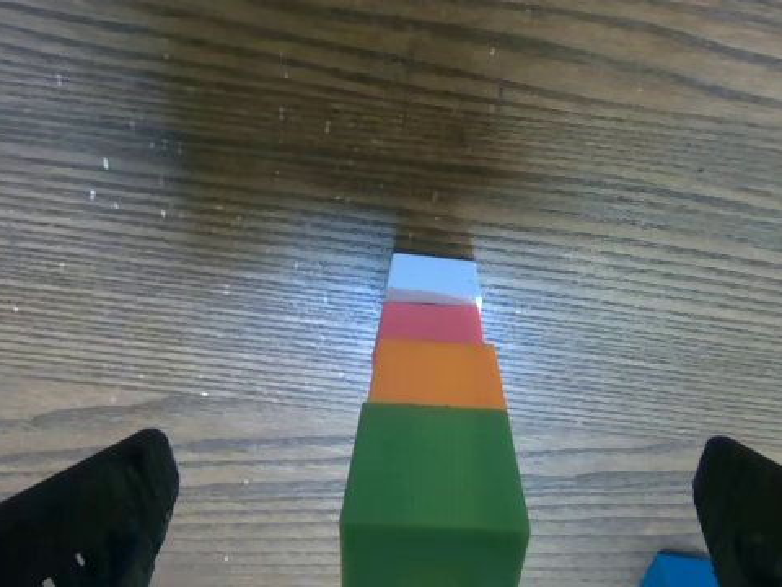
- the green cube at pixel column 432, row 514 fingertip range: 2.2cm
